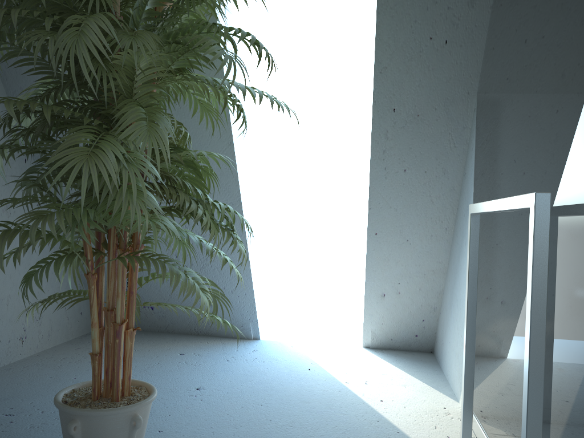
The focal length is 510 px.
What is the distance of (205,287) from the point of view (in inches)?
56.8

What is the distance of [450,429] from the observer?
1.98 metres

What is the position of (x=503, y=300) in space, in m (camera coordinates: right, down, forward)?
(0.68, 0.26, 1.63)

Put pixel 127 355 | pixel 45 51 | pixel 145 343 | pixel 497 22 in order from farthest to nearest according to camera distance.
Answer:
pixel 145 343 > pixel 497 22 > pixel 127 355 > pixel 45 51

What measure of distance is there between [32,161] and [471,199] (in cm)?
223

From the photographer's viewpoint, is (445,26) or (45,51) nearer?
(45,51)

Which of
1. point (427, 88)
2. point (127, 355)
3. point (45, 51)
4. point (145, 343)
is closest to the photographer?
point (45, 51)

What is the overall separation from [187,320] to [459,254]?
1.80 m

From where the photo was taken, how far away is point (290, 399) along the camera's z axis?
7.32 ft

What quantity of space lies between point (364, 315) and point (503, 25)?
183 cm

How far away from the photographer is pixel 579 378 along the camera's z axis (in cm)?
104

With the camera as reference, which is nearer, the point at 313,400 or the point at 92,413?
the point at 92,413

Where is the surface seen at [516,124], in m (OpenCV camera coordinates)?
(0.69, -0.29, 1.56)

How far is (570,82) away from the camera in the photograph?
3.78ft

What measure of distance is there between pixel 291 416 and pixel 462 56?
1627mm

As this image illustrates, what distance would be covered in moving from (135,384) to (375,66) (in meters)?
1.55

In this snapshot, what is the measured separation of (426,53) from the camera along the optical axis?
6.87ft

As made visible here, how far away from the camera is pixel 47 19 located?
118cm

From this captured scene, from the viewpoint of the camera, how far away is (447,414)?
2130 mm

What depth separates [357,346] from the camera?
324 cm

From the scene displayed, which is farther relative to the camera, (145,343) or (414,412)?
(145,343)

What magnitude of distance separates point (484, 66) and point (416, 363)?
168cm

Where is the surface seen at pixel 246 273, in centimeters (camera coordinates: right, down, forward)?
(-27, 32, 298)
